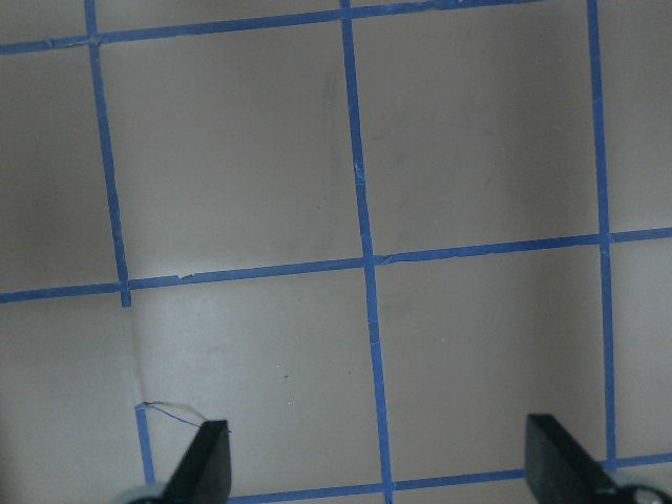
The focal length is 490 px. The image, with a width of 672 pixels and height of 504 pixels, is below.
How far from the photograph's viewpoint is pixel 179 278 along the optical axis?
0.490m

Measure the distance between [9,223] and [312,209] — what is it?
300 mm

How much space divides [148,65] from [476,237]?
36.1cm

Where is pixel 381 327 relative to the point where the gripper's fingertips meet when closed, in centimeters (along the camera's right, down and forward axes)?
(3.3, 1.9, 33.8)

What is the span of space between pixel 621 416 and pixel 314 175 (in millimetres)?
407

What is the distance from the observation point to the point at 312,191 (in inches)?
19.04

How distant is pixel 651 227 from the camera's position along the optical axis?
493 mm

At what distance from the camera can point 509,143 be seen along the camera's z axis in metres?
0.482

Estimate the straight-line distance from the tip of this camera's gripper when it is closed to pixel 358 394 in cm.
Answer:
35.7

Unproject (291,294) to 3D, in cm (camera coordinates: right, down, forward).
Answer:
(-4.7, 4.3, 49.4)

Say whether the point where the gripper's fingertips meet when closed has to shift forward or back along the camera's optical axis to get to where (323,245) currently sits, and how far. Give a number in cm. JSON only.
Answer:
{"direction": "forward", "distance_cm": 32.9}

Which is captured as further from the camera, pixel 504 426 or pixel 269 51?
pixel 504 426

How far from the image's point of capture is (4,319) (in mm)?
492

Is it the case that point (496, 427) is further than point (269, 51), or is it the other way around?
point (496, 427)

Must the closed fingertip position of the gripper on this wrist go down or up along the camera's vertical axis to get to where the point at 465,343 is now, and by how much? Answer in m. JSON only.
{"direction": "down", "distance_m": 0.037}

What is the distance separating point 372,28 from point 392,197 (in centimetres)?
16.3

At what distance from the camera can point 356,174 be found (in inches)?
19.00

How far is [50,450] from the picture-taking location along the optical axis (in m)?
0.506

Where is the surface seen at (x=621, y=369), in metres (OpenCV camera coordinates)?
(0.294, 0.122, 0.507)

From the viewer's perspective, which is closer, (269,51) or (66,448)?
(269,51)

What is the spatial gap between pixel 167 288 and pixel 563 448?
1.421ft

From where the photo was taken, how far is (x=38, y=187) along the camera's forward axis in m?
0.479

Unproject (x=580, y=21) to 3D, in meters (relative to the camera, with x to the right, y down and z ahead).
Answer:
(0.234, -0.224, 0.471)

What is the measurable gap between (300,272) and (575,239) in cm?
27.9

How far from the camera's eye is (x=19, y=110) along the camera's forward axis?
0.471 meters
